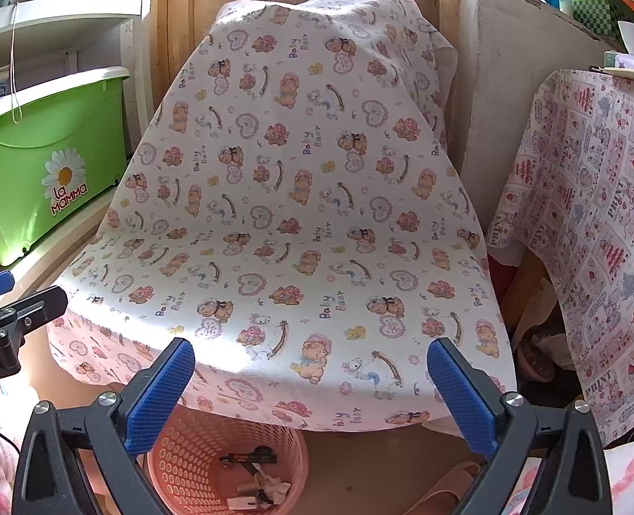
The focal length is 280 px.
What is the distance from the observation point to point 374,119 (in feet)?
1.04

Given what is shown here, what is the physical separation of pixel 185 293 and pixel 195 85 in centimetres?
29.1

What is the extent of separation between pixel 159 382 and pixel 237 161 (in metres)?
0.34

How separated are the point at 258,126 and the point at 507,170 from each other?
0.45m

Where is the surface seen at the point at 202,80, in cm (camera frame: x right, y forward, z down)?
(-16.2, 31.5, -25.3)

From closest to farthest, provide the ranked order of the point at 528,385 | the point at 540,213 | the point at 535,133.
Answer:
the point at 535,133 → the point at 540,213 → the point at 528,385

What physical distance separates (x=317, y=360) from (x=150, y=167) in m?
0.37

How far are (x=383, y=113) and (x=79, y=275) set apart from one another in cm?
46.7

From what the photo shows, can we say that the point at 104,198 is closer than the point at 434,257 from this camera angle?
No

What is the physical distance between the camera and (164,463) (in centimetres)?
29.4

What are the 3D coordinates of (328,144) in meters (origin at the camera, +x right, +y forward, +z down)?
(0.015, 0.342, -0.147)

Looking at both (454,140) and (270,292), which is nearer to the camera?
(270,292)

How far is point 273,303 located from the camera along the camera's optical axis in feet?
0.88

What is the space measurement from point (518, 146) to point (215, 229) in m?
0.55

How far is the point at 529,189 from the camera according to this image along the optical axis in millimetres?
363

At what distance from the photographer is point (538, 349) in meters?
0.47

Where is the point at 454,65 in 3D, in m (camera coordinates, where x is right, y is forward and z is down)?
(0.262, 0.384, -0.362)

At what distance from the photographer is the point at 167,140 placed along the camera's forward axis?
34.5 cm

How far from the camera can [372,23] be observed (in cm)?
29.5

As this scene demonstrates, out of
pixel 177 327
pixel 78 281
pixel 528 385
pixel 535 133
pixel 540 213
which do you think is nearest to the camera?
pixel 177 327

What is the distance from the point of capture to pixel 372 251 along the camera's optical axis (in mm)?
346

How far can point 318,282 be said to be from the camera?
0.975 feet

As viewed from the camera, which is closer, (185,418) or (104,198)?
(185,418)
